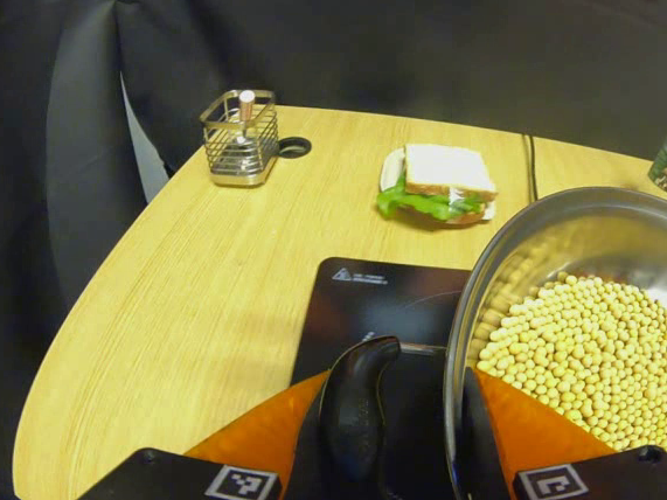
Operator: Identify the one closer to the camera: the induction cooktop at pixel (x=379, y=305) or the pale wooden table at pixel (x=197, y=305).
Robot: the induction cooktop
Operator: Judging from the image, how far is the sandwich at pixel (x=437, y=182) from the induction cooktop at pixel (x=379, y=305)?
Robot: 7.7 inches
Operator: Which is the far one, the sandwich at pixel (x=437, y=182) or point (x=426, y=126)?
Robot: point (x=426, y=126)
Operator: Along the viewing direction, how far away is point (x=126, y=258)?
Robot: 15.1 inches
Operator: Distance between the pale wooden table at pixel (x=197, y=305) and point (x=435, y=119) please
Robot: 22.2 inches
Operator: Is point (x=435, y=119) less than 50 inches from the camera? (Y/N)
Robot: Y
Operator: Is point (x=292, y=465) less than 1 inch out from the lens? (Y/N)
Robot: N
